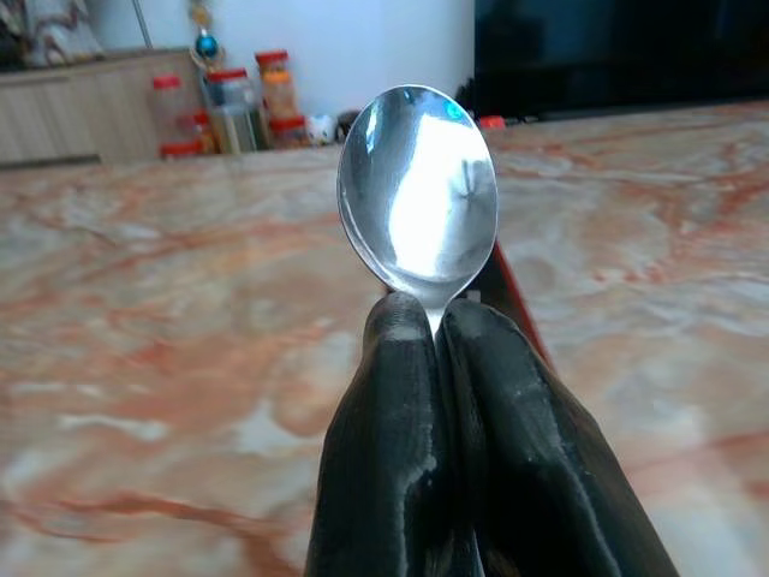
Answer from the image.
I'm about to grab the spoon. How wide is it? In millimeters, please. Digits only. 46
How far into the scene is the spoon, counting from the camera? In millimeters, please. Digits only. 117
